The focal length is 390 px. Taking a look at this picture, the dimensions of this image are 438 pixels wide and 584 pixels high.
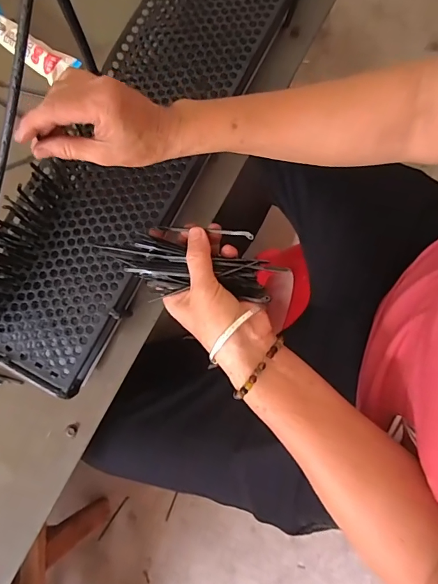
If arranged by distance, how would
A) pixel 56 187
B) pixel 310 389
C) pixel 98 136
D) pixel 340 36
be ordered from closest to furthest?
pixel 98 136
pixel 310 389
pixel 56 187
pixel 340 36

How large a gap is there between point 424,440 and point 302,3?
532 millimetres

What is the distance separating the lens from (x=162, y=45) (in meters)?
0.407

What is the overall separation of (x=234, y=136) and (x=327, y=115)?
7.8 centimetres

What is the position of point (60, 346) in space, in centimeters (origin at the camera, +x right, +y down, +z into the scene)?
(-15.5, 5.2, 37.8)

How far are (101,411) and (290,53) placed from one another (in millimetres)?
526

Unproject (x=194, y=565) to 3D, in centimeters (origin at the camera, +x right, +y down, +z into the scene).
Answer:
(-6.4, 62.0, 98.8)

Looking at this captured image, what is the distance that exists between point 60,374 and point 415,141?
1.241ft

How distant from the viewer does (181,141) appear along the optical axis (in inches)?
12.74

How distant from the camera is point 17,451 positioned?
458 millimetres

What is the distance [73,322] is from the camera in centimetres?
38.1

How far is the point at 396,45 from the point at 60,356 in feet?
4.153

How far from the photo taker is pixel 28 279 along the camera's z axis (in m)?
0.382

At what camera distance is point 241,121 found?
322 mm

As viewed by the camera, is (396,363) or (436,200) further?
(436,200)

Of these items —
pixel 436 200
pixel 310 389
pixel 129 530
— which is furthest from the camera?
pixel 129 530

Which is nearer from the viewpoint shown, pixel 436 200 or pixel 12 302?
pixel 12 302

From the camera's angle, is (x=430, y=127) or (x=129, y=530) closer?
(x=430, y=127)

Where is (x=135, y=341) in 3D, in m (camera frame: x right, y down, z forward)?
(-0.100, 0.056, 0.460)

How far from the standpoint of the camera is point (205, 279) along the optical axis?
0.325 meters

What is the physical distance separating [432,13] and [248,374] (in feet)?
4.388

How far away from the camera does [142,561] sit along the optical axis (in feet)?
3.200

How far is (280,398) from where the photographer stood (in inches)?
12.89
